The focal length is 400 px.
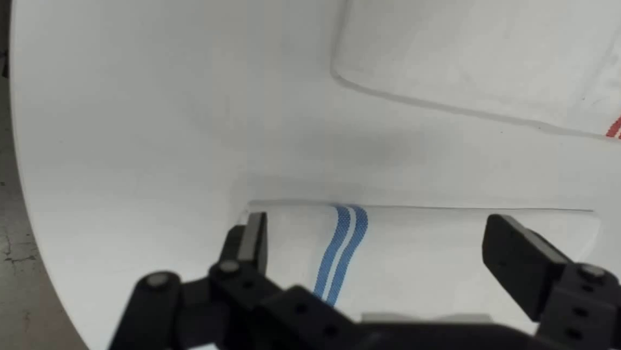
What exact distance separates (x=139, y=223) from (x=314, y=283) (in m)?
0.148

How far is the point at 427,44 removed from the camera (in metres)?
0.278

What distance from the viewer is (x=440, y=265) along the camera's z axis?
36.8cm

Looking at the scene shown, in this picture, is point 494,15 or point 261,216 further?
point 494,15

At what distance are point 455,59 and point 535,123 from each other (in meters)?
0.100

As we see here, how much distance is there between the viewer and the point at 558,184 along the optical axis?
0.368 m

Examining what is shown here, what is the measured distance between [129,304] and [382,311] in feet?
1.033

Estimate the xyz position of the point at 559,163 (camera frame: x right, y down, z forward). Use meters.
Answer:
(0.219, -0.010, 0.357)

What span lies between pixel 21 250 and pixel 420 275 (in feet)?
3.786

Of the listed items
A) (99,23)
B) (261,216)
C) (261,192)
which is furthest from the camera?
(261,192)

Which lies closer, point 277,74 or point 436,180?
point 277,74

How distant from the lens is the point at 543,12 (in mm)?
288

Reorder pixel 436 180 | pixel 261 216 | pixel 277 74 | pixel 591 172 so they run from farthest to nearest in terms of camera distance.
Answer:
pixel 591 172 → pixel 436 180 → pixel 277 74 → pixel 261 216

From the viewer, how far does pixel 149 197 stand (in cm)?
27.5

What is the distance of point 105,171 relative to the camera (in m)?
0.261

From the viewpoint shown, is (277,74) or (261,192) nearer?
(277,74)

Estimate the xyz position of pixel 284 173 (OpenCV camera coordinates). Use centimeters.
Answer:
(-1.9, -0.1, 29.3)

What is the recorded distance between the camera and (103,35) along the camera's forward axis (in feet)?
0.751

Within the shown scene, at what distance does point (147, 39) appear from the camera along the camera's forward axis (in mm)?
235

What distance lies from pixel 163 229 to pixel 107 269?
0.176ft

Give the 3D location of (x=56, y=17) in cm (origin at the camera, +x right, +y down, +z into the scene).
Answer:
(-14.2, -8.8, 22.0)

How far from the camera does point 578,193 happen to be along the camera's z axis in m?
0.379

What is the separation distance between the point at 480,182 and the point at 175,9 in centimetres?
27.1
